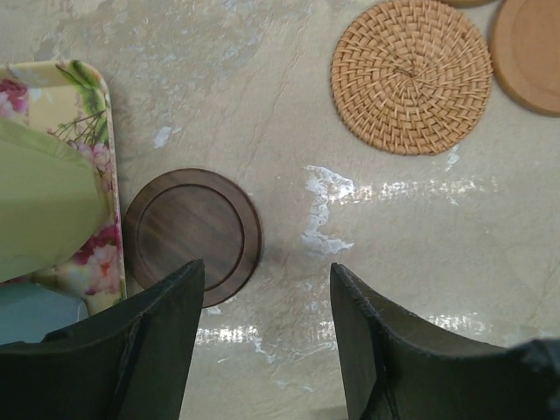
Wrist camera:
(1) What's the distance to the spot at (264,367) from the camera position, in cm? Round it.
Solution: 22 centimetres.
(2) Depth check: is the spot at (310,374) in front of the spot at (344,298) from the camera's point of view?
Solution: No.
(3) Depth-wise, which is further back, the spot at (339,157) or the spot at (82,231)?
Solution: The spot at (339,157).
